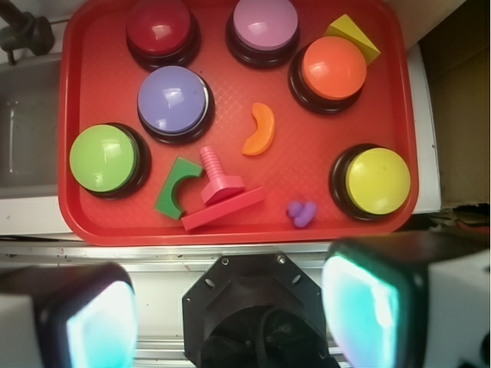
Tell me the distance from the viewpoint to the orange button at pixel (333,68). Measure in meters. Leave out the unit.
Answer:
0.263
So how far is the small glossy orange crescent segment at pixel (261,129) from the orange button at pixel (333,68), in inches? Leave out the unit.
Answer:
3.9
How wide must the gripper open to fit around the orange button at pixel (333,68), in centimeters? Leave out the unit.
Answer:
7.2
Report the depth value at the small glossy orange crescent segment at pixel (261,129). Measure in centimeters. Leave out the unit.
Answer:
27.8
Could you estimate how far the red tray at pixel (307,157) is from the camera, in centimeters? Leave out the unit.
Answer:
29.1
